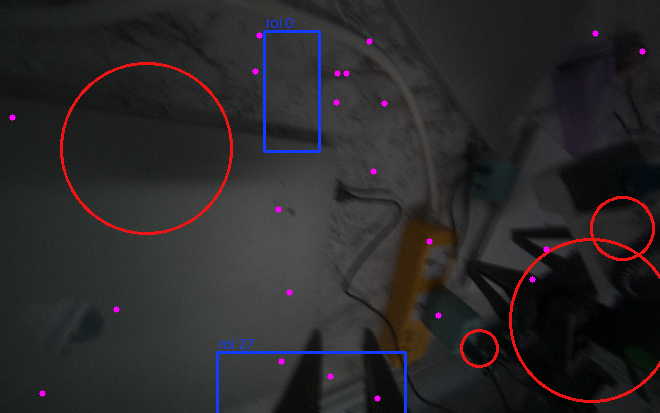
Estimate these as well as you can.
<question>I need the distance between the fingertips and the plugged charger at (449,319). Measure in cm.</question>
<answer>The plugged charger at (449,319) is 16.8 cm away.</answer>
